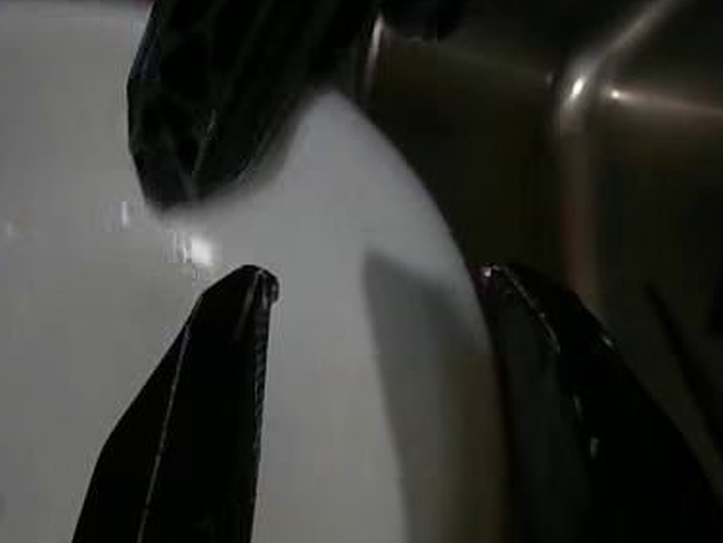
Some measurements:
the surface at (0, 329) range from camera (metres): 0.150
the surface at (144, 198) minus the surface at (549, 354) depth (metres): 0.063
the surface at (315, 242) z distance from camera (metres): 0.138
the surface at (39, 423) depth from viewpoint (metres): 0.148
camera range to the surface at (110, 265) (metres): 0.152
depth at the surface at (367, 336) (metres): 0.132
